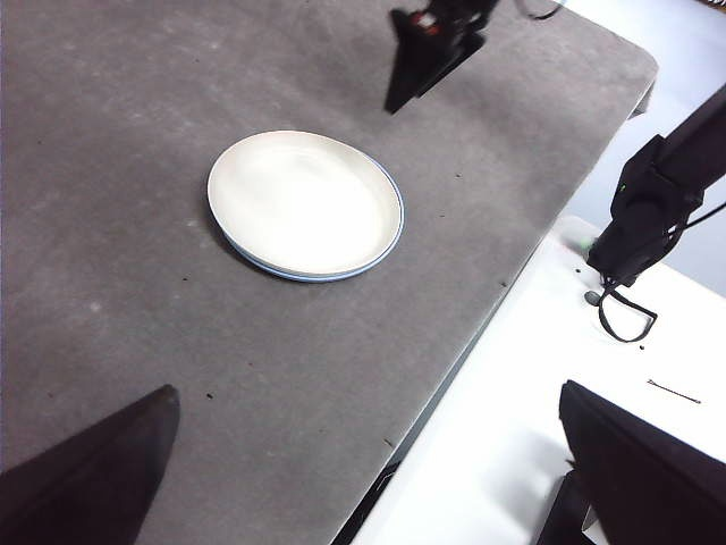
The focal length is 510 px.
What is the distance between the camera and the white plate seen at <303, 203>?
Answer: 0.568 metres
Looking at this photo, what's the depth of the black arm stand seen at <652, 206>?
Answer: 0.500 metres
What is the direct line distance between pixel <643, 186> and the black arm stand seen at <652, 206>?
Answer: 0.021 metres
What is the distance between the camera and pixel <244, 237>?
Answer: 0.524 metres
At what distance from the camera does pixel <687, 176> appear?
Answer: 0.470 metres
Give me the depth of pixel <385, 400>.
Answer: 0.467 metres
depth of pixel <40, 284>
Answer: 0.471 metres
